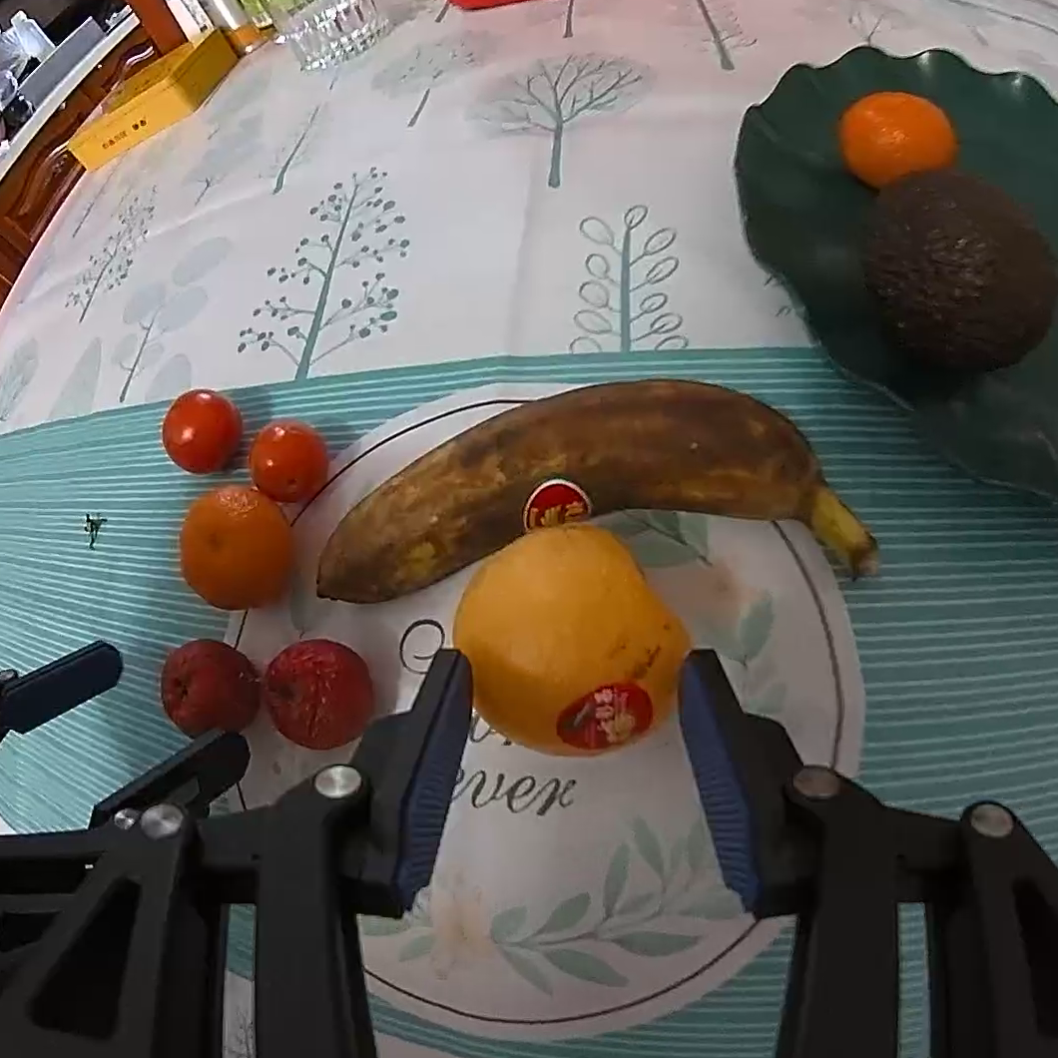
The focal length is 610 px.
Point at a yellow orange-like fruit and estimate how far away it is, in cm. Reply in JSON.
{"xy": [572, 634], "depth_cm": 12.0}
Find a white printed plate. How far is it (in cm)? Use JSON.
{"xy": [796, 668], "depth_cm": 15.2}
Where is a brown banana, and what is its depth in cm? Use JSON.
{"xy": [572, 469], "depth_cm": 15.1}
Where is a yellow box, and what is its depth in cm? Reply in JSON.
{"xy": [158, 104], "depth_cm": 36.3}
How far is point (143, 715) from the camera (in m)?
0.185
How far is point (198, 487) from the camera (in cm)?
21.5
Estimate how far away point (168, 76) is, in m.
0.342
